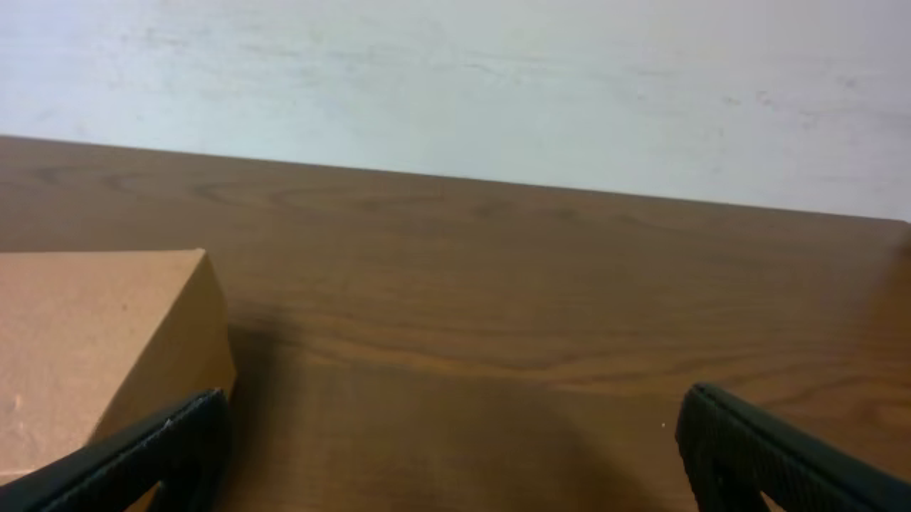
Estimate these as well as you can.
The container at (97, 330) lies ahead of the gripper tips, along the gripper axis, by 9.0 centimetres.
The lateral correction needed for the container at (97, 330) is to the left.
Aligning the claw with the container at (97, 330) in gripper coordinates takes 15.0 centimetres left and 3.9 centimetres down.
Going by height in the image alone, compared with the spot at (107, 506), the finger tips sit higher.
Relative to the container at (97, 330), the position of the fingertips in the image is lower.
